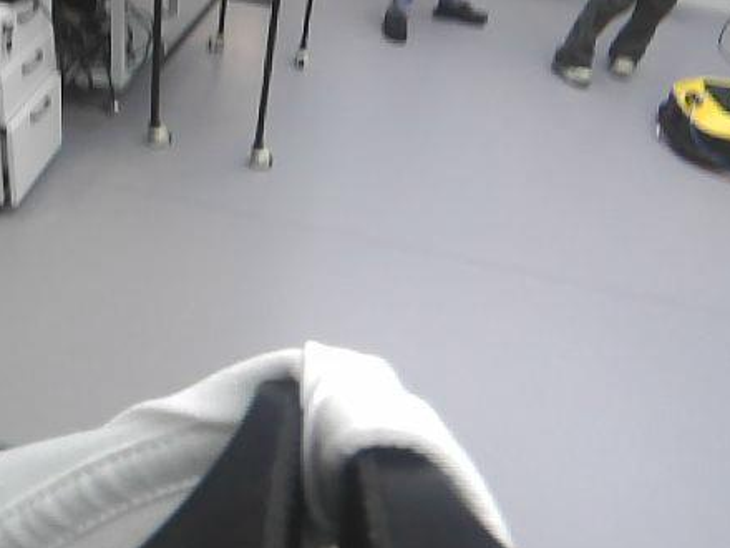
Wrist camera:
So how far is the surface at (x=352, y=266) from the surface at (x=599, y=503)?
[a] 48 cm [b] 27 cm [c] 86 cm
c
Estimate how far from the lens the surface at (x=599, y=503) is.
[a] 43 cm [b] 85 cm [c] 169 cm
c
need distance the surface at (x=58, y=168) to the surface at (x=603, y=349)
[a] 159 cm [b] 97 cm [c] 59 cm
a
